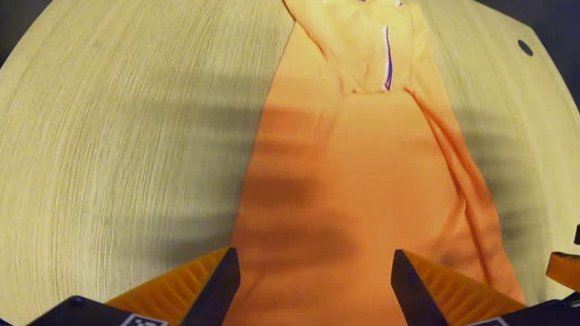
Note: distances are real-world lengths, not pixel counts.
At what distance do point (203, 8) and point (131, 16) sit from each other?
0.370 feet

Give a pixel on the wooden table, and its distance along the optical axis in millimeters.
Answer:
(114, 106), 293 millimeters

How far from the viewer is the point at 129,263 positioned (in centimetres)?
23.7

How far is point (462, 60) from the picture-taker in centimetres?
42.6

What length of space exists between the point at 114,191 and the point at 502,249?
44.4cm

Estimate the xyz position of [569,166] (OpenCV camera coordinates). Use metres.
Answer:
(0.522, 0.028, 0.380)

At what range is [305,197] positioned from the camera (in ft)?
0.956

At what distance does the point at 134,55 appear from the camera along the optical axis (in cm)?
32.3

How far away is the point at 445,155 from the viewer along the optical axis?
33.5cm

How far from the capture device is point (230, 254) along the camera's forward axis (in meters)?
0.153

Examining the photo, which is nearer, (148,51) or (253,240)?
(253,240)

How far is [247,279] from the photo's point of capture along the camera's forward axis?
0.828 feet

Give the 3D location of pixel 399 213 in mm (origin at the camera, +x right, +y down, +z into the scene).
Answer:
(115, 63, 300)

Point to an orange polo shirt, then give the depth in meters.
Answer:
(346, 183), 0.304 meters

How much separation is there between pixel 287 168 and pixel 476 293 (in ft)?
0.746

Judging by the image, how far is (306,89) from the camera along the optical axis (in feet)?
1.130

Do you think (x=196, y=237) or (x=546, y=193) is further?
(x=546, y=193)

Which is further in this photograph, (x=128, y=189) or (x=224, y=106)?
(x=224, y=106)
